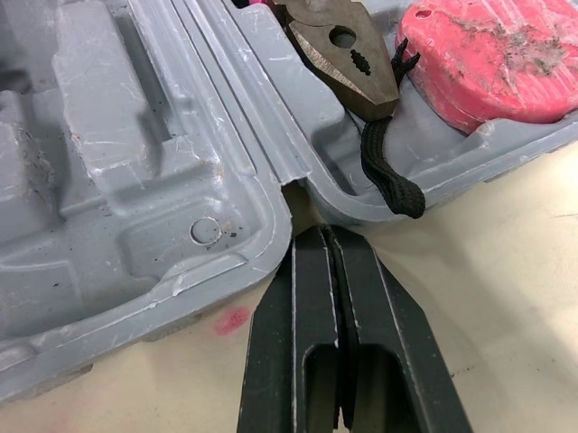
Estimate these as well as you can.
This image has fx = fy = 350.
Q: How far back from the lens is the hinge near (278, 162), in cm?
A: 8.8 cm.
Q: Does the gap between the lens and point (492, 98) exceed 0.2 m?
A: No.
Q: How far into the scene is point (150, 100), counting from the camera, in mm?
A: 104 mm.
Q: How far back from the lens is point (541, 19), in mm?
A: 110 mm.
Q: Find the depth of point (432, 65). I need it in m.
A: 0.109 m.
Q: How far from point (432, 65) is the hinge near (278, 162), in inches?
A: 2.4 in.
